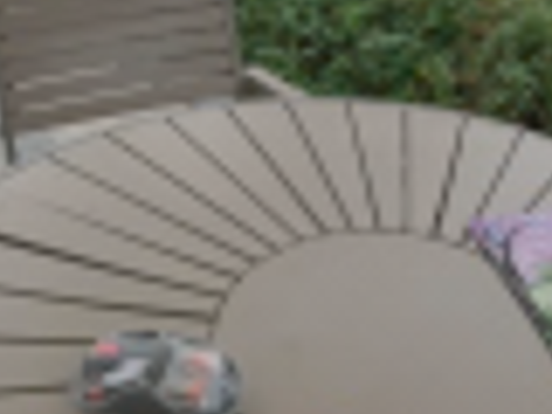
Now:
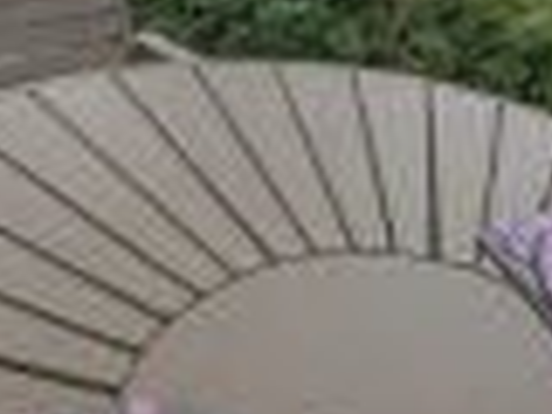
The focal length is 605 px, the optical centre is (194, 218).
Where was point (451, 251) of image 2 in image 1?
[446, 234]
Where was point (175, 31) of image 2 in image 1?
[284, 60]
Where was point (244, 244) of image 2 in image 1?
[307, 221]
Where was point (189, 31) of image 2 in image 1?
[297, 59]
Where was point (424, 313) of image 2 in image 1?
[416, 268]
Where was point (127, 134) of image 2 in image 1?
[235, 151]
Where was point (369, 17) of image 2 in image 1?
[458, 49]
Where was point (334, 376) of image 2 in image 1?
[351, 297]
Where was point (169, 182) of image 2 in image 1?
[262, 184]
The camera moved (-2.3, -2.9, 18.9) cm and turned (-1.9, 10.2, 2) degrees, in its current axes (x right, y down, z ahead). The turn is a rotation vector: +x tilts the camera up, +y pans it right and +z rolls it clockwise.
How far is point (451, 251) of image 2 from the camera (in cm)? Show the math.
Match in image 1: (446, 234)
Lens distortion: too large to triangulate
Estimated depth ≈ 32.8 cm
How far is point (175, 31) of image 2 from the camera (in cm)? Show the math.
Match in image 1: (284, 60)
Lens distortion: too large to triangulate
Estimated depth ≈ 235.9 cm
